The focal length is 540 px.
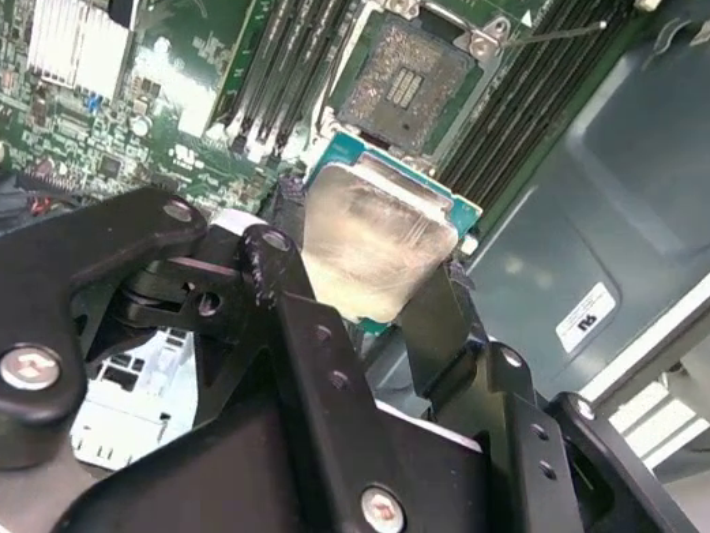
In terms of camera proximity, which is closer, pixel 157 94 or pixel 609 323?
pixel 609 323

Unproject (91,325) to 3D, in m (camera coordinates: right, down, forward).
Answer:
(-0.043, 0.010, 0.086)

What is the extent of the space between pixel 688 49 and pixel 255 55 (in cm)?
20.0

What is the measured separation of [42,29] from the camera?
0.852ft

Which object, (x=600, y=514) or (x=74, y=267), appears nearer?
(x=74, y=267)

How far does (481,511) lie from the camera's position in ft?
0.261

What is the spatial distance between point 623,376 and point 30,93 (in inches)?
12.40

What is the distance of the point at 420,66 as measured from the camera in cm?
27.8

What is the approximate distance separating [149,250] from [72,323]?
0.96 inches

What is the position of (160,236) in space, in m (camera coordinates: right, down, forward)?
(-0.034, -0.005, 0.093)

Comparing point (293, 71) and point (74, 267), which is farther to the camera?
point (293, 71)

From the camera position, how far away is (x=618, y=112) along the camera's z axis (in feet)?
0.903

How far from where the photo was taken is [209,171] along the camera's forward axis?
312mm

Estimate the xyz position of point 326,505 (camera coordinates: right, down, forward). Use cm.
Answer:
(-0.3, 2.7, 6.0)

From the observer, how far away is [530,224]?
0.304 meters

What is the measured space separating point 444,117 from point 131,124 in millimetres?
172

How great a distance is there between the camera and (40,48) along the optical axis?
0.868 feet

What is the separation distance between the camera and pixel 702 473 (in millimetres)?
312

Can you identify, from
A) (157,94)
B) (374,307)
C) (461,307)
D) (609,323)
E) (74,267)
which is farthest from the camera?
(157,94)

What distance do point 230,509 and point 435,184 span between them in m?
0.102

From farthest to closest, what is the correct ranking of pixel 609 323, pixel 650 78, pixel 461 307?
1. pixel 650 78
2. pixel 609 323
3. pixel 461 307

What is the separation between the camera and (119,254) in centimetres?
8.4

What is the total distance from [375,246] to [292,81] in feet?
0.550
